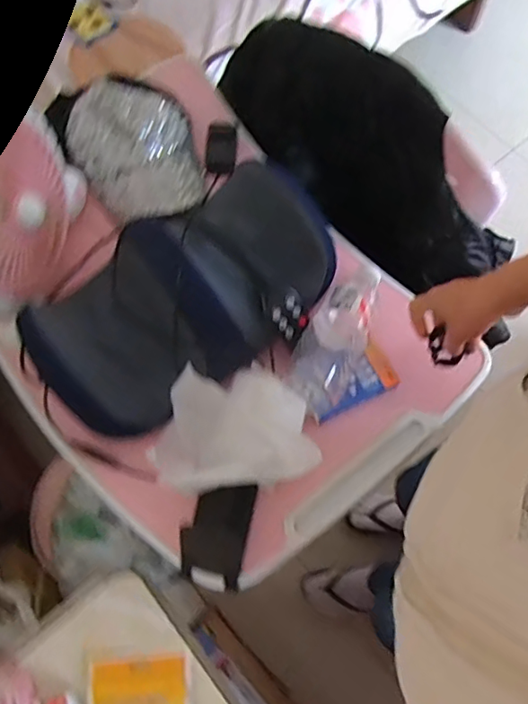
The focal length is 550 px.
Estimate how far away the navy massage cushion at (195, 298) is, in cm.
61.8
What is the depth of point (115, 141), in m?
0.722
